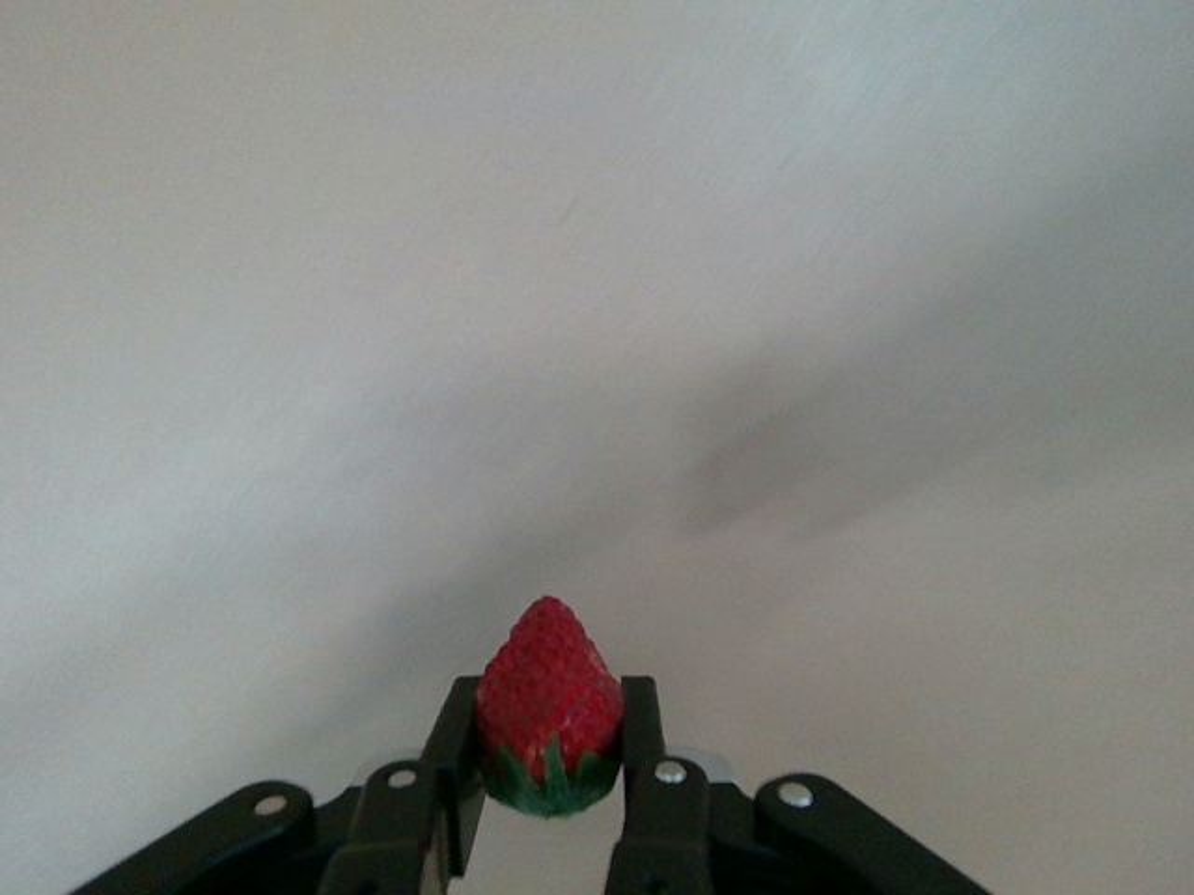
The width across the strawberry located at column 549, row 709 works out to 3 centimeters.
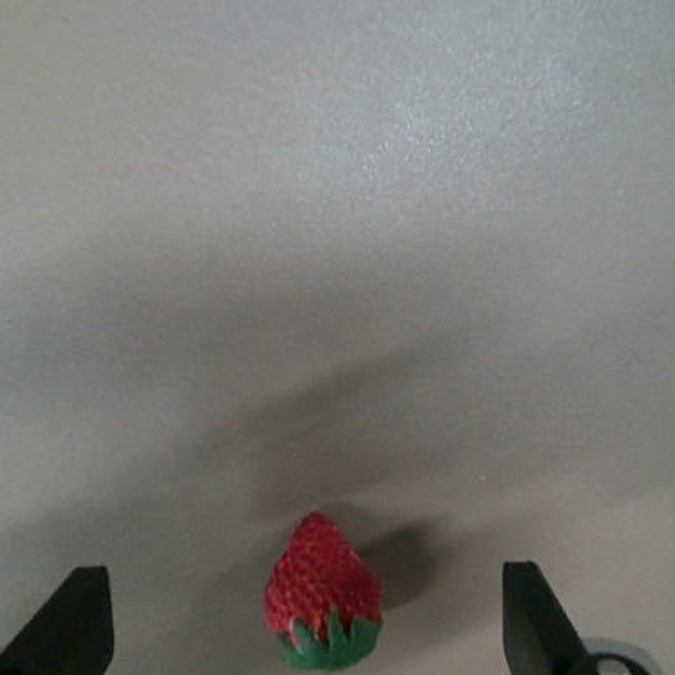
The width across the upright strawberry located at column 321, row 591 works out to 3 centimeters.
